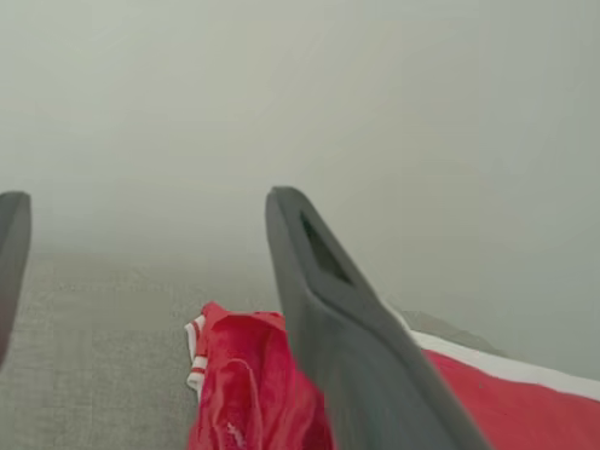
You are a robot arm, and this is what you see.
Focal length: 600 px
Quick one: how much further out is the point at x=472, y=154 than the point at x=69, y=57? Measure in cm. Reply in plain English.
The range offset of the point at x=472, y=154 beyond the point at x=69, y=57 is 9.7 cm.
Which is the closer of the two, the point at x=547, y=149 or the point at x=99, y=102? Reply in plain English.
Of the point at x=547, y=149 and the point at x=99, y=102, the one in front from the camera's view is the point at x=99, y=102.
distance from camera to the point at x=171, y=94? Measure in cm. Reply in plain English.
The depth at the point at x=171, y=94 is 43.7 cm.
